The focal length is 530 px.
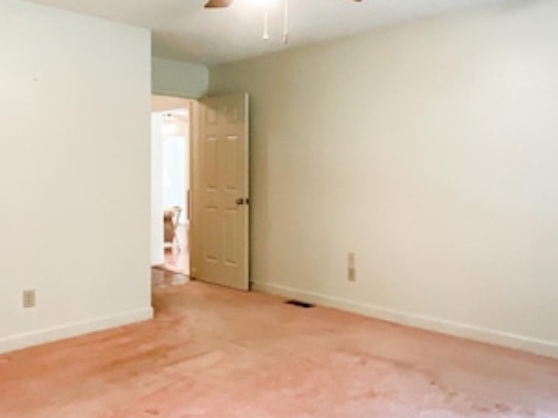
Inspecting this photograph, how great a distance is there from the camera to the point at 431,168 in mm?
4097

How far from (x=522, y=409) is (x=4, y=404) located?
266cm

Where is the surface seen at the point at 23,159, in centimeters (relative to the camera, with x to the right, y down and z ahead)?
(-179, -36, 365)

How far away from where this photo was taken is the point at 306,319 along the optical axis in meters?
4.50

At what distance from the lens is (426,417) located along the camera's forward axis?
2768 mm

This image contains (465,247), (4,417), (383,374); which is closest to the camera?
(4,417)

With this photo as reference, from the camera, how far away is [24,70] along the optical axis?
359 centimetres

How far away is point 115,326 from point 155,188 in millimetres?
3366

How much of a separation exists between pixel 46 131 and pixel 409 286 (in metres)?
3.00

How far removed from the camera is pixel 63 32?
3.75 meters

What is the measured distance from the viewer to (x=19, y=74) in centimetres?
357

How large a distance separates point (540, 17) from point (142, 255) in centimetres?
344

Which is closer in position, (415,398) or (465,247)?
(415,398)

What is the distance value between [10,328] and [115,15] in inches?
91.8

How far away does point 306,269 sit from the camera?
5.09 metres

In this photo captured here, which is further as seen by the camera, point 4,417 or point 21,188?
point 21,188

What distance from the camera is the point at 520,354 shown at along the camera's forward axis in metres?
3.66

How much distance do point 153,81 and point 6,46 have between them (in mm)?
1946

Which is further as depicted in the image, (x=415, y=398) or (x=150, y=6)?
(x=150, y=6)

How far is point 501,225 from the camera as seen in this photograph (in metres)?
3.76

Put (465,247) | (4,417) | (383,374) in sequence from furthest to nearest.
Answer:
(465,247) > (383,374) > (4,417)

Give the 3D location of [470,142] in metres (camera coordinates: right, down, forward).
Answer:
(1.39, -0.51, 3.86)

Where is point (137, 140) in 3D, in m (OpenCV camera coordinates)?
(-1.16, -0.58, 4.27)
